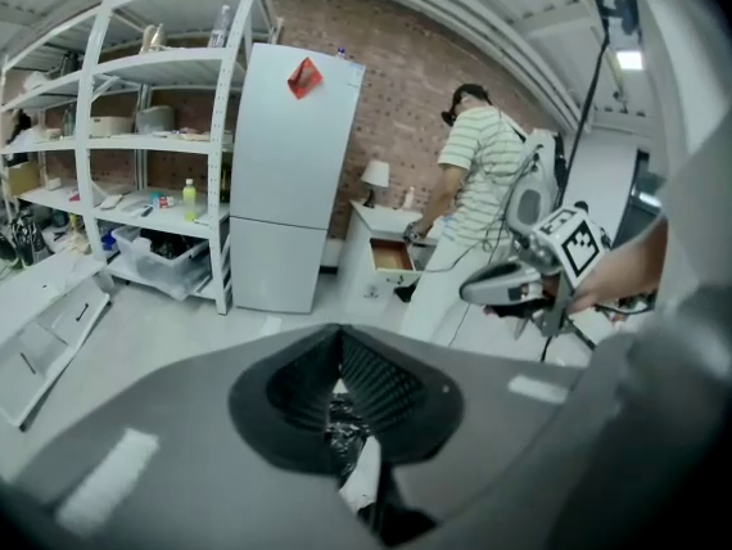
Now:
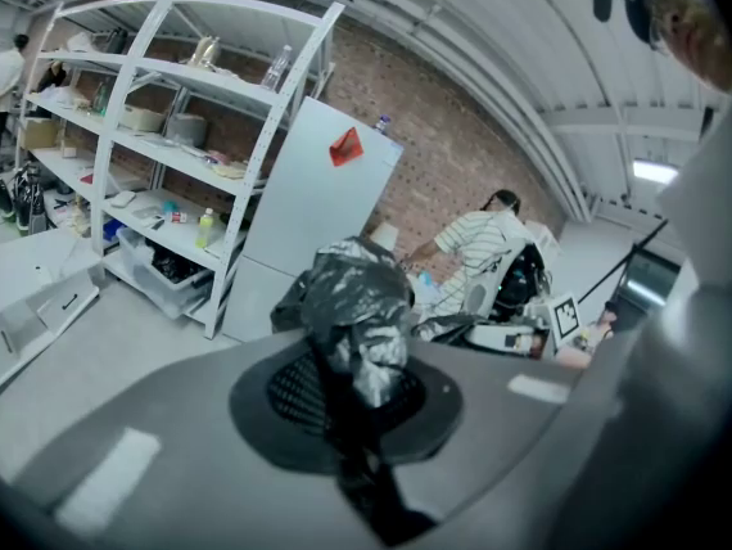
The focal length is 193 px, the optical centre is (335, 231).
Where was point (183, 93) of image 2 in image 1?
[144, 90]
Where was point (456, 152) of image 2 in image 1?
[430, 76]
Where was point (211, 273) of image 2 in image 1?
[206, 243]
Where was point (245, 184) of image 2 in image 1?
[214, 140]
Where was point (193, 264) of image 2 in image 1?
[186, 238]
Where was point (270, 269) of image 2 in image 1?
[262, 222]
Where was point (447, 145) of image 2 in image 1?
[419, 71]
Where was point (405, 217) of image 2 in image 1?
[393, 152]
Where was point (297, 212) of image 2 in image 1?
[272, 156]
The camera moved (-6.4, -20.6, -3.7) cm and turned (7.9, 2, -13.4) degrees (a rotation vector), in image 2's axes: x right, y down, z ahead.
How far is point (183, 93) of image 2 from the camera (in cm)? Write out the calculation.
Match in image 1: (144, 90)
Lens distortion: too large to triangulate
Depth by eye ≈ 108.7 cm
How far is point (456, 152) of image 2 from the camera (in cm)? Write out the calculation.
Match in image 1: (430, 76)
Lens distortion: too large to triangulate
Depth by eye ≈ 157.4 cm
